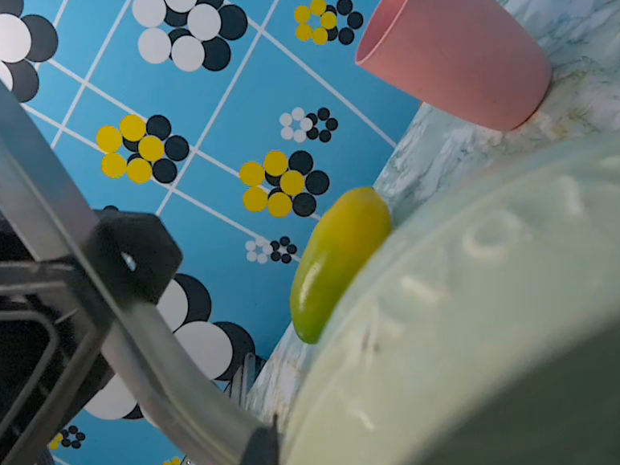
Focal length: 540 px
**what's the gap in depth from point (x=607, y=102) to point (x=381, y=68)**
4.9 cm.

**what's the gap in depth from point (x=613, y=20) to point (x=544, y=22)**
7.0 cm.

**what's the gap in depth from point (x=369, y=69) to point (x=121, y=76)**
24.4 cm.

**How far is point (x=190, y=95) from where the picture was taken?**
58.3 cm.

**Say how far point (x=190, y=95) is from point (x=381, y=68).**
32.0 cm.

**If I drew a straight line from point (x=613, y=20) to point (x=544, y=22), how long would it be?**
7.5 cm.

